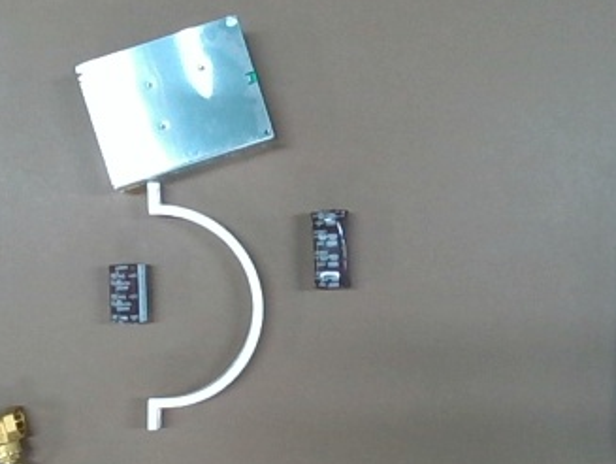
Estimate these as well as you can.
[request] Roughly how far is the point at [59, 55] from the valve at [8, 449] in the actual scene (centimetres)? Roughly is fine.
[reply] The distance is about 32 centimetres.
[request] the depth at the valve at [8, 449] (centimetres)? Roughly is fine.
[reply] 55 centimetres.
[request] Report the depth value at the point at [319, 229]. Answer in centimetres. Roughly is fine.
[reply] Around 58 centimetres.
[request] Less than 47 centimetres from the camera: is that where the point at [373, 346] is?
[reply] No.
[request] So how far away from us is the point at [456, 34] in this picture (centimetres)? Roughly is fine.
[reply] The depth is 62 centimetres.
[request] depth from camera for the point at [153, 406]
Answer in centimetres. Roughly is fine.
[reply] That's 56 centimetres.
